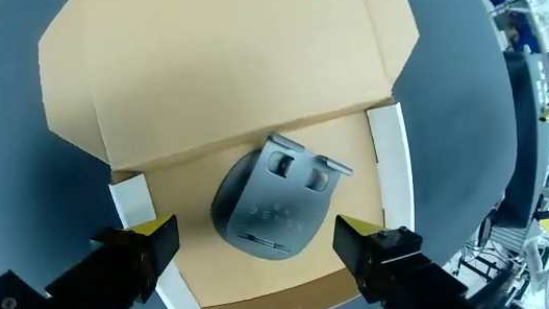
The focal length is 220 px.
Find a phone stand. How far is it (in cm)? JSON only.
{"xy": [272, 203], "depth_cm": 14.5}
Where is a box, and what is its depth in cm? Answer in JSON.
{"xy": [388, 162], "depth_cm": 16.2}
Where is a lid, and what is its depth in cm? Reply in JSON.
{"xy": [225, 31], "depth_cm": 11.2}
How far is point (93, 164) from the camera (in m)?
0.152
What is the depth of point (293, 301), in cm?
15.5
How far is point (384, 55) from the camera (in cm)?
12.4
